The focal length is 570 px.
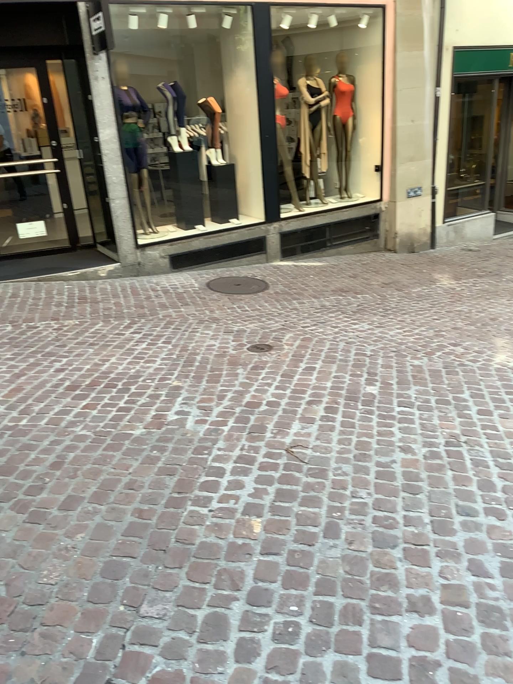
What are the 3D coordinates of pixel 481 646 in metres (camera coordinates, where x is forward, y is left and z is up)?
(1.68, -0.66, -0.91)

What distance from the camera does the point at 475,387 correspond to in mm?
3463

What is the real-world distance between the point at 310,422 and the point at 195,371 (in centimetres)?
102

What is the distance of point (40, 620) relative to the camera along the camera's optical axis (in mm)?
1842

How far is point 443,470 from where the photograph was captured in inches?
101

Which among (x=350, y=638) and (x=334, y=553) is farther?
(x=334, y=553)

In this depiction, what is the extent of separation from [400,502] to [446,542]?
265 millimetres

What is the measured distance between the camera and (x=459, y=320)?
192 inches

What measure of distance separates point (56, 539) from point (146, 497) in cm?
39

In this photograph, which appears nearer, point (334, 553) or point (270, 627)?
point (270, 627)

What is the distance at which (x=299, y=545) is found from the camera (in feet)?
6.87

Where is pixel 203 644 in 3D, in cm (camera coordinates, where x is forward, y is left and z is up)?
(173, 17, -92)

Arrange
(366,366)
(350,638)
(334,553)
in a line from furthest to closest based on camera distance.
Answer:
(366,366)
(334,553)
(350,638)

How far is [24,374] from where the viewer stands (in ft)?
12.2

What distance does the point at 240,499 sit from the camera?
236 cm

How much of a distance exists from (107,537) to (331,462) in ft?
3.41

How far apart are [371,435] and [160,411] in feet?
3.78

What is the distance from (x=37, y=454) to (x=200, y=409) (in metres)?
0.88

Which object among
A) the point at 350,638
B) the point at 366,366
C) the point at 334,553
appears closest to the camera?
the point at 350,638

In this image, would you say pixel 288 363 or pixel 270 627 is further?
pixel 288 363

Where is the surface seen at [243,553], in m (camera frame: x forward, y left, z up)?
(2.07, 0.05, -0.78)

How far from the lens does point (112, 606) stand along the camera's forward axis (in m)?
1.87

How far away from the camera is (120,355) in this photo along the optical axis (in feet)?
13.3
